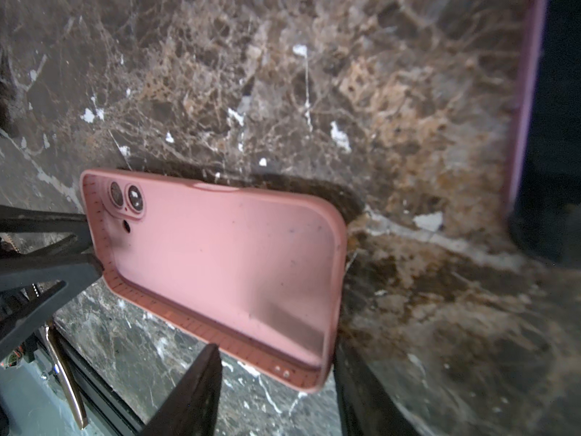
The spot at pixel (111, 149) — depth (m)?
0.132 m.

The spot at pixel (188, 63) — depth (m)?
0.097 m.

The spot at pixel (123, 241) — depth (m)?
0.141 m.

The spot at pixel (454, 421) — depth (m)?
0.085 m.

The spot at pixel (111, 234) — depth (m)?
0.145 m.

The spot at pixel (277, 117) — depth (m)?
0.086 m.

